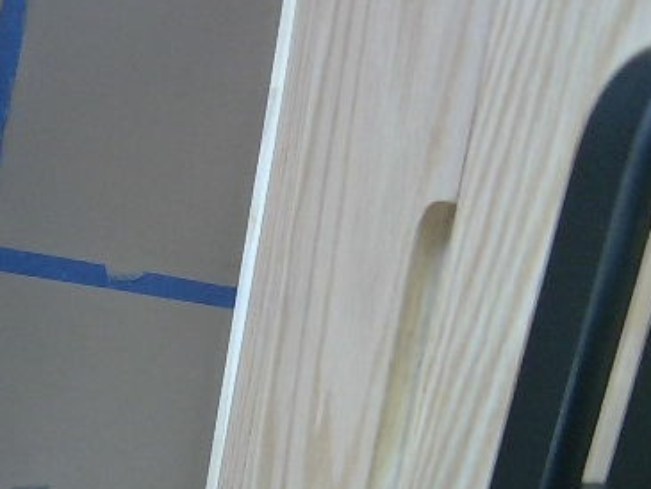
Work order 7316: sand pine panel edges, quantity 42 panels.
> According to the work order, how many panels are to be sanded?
42 panels
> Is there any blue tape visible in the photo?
Yes, there is blue tape on the left side of the photo.
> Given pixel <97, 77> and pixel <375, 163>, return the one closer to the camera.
Pixel <375, 163>
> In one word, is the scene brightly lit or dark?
Bright
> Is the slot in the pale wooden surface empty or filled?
The slot in the wooden surface is empty.
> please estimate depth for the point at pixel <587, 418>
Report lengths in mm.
124mm
